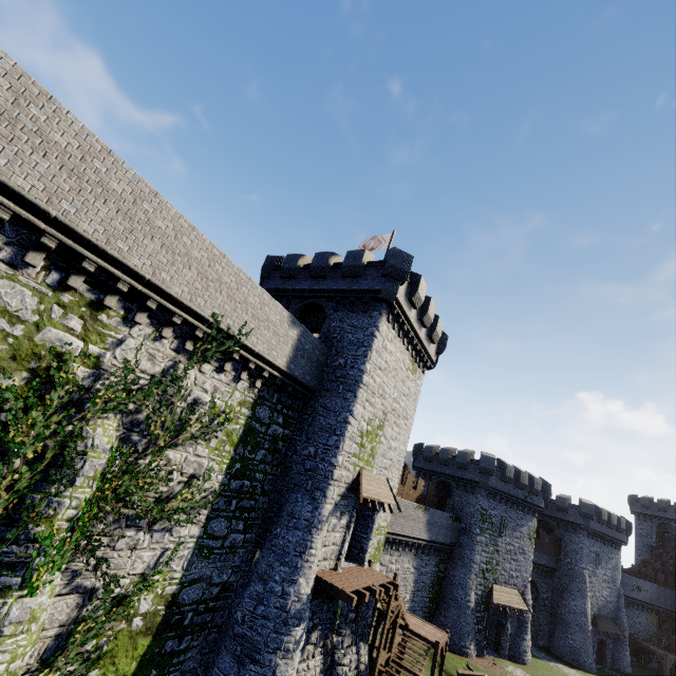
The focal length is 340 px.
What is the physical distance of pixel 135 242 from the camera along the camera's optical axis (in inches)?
402

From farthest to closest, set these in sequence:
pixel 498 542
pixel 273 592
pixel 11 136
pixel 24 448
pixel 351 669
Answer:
pixel 498 542, pixel 351 669, pixel 273 592, pixel 24 448, pixel 11 136

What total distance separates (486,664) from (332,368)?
3136cm

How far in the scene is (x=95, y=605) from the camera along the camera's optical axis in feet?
33.8

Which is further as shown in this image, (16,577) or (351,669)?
(351,669)

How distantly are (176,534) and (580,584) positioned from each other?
163ft

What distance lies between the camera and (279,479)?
1725 cm

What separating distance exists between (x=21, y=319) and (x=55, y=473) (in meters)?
4.20

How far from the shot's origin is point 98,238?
30.8 feet

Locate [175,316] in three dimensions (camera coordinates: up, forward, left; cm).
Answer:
(74, 1161, 557)

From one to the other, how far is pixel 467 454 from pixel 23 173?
3931 cm

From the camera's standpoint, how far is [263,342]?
15.0 m

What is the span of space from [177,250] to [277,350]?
20.4 ft

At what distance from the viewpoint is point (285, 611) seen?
45.3 ft

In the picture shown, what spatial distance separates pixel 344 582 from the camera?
1570 centimetres

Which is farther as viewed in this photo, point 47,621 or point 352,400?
point 352,400

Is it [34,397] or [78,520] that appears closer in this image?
[34,397]

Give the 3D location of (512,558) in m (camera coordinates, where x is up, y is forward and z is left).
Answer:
(-22.78, 34.97, -18.09)

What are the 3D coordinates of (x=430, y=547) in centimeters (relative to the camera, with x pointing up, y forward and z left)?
(-1927, 3106, -849)

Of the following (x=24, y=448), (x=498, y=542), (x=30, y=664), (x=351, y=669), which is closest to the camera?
(x=24, y=448)

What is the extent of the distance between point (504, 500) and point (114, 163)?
137 feet

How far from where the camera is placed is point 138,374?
1110 cm

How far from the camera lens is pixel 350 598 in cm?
1440
